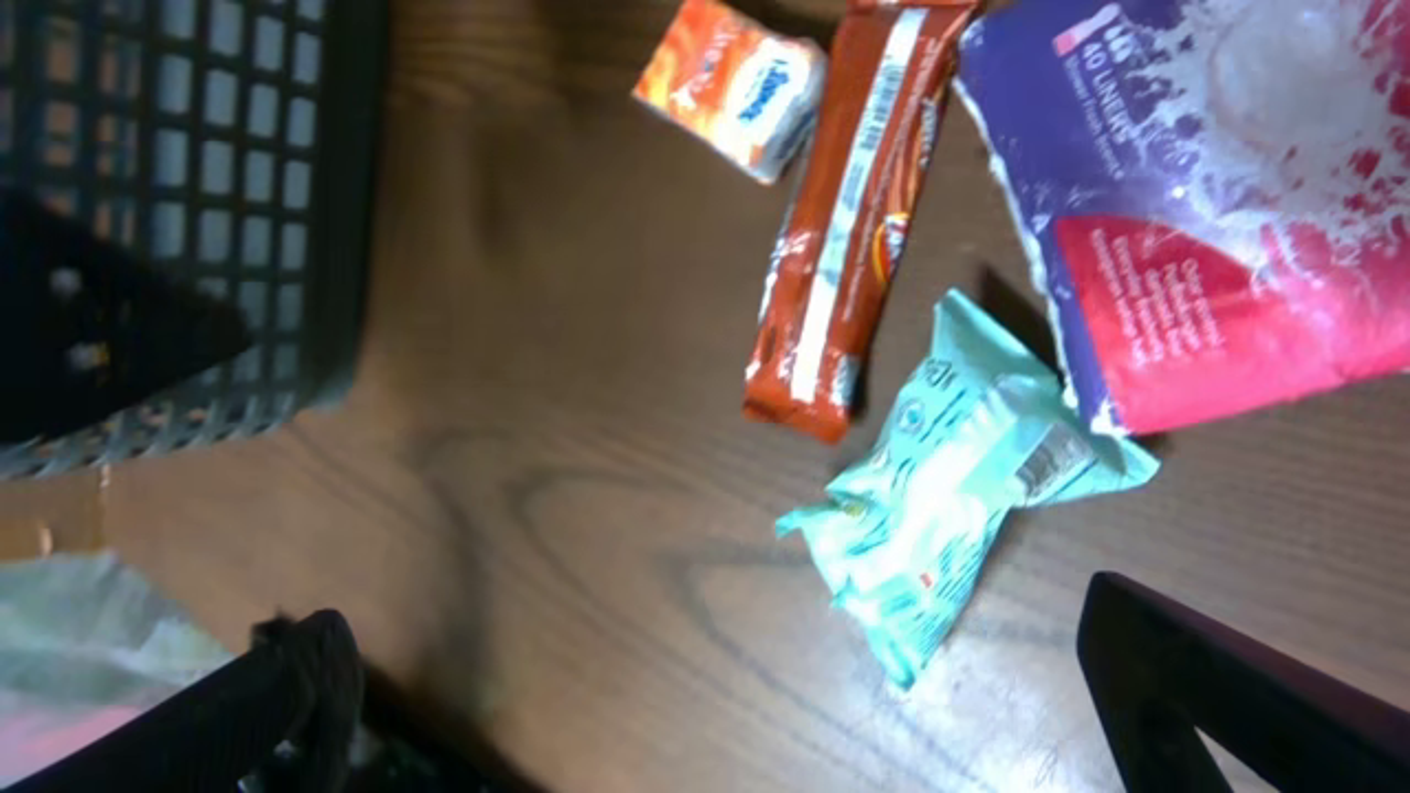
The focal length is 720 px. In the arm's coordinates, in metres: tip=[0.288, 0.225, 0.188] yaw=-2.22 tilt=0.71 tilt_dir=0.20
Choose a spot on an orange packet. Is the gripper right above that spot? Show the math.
Orange packet: pixel (732, 78)
Going straight down, the gripper lands at: (966, 514)
Offset right in the image ≈ -0.090 m
Offset up in the image ≈ 0.163 m
Image right, in the arm's axes = (cos(yaw), sin(yaw)) = (cos(-2.22), sin(-2.22)) = (-0.605, -0.797)
Image up, in the arm's axes = (-sin(yaw), cos(yaw)) = (0.797, -0.605)
Move = offset right · image right + offset up · image up = -0.090 · (-0.605, -0.797) + 0.163 · (0.797, -0.605) = (0.184, -0.027) m
Goal = tip + move = (0.288, 0.225) + (0.184, -0.027) = (0.472, 0.198) m
Length of the move = √(0.184² + (-0.027)²) = 0.186 m
Lined up (within 0.02 m)? 0.186 ≥ 0.02, so no
